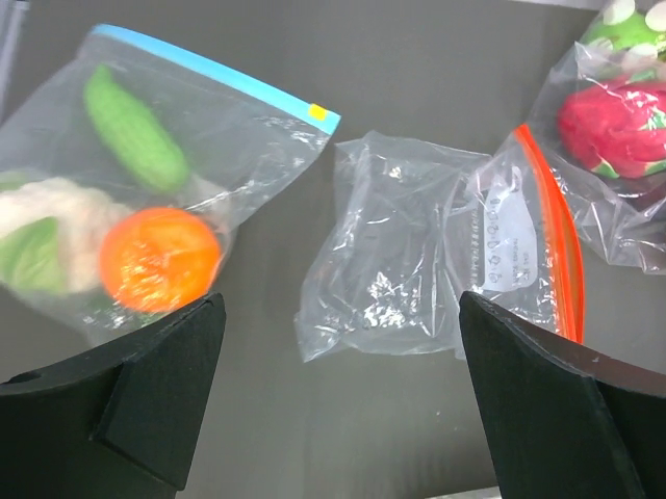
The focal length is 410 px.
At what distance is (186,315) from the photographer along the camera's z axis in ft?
0.390

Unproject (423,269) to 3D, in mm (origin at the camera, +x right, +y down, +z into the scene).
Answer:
(85, 20, 407)

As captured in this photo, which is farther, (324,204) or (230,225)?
(324,204)

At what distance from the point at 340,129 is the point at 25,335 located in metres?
0.360

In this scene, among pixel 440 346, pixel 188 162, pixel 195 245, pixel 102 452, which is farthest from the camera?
pixel 440 346

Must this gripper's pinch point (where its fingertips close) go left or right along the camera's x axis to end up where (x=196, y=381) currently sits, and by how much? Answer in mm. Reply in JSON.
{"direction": "left", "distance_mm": 44}

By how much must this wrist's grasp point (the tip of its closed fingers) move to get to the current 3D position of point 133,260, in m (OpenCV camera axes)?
(-0.144, -0.012, 0.134)

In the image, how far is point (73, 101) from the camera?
0.355 meters

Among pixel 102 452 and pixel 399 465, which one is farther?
pixel 399 465

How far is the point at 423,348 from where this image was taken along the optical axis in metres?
0.391

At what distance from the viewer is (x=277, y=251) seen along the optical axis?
40.1 centimetres

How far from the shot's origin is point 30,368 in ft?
1.179

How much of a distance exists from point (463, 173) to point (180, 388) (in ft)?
1.278

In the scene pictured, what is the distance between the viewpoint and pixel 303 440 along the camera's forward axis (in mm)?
366

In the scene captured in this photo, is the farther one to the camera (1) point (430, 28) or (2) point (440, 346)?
(1) point (430, 28)

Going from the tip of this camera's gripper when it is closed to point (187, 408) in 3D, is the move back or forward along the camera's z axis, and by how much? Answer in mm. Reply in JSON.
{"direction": "back", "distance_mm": 34}

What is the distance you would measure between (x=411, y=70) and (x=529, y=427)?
0.439 m

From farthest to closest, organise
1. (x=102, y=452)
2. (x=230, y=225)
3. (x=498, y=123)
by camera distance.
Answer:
(x=498, y=123), (x=230, y=225), (x=102, y=452)

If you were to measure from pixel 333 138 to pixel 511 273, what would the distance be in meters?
0.231

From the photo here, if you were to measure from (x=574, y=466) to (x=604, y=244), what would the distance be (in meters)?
0.404

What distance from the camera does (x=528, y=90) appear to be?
463 mm

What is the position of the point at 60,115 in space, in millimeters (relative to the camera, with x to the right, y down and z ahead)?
(-240, -116, 347)

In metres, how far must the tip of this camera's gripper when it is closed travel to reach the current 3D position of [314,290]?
0.248

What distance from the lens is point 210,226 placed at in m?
0.320

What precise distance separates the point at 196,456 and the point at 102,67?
36.2cm

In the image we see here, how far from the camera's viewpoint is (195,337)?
0.397 ft

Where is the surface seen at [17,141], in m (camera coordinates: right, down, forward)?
(-0.257, -0.087, 0.322)
